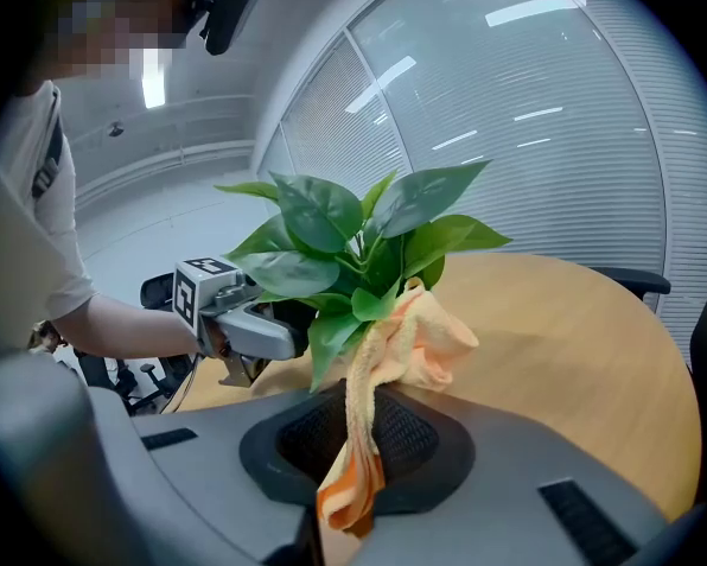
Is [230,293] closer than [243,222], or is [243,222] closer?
[230,293]

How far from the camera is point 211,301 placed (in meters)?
0.16

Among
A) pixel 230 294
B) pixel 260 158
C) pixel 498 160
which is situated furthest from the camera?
pixel 260 158

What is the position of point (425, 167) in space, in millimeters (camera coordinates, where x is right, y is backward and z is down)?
(347, -761, -568)

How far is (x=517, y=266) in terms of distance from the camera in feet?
1.17

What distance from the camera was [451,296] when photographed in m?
0.34

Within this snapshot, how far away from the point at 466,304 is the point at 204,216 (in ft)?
10.52

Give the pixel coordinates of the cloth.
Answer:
(416, 342)

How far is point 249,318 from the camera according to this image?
0.475 feet

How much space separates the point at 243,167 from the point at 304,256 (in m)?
3.35

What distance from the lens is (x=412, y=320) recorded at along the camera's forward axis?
10.2cm

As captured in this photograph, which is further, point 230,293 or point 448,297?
point 448,297

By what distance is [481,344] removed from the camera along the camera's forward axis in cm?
18.5

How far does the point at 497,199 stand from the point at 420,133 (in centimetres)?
48.3

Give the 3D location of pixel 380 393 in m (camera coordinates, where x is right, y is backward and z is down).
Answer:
(0.015, -0.090, 0.062)

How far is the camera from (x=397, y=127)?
75.5cm

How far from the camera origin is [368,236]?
11.6cm

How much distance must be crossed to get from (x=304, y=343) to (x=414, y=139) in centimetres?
102.8
